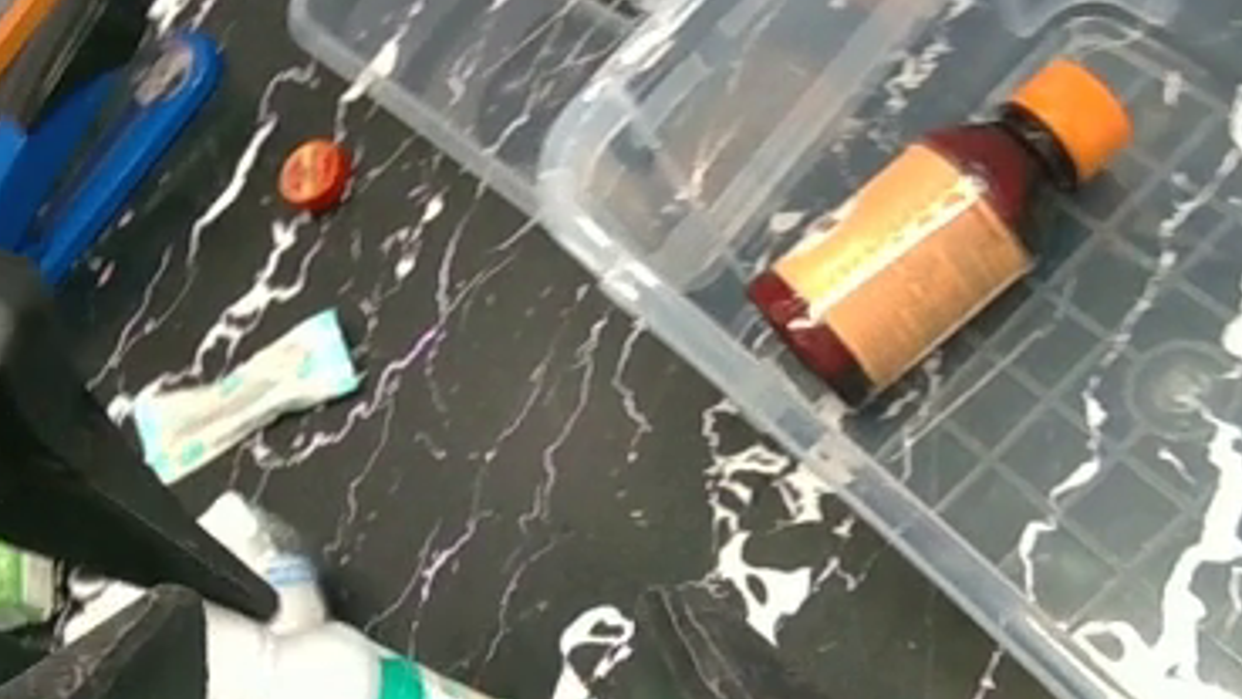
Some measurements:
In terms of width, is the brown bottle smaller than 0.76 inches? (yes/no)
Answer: No.
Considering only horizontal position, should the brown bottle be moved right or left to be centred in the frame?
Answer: Left.
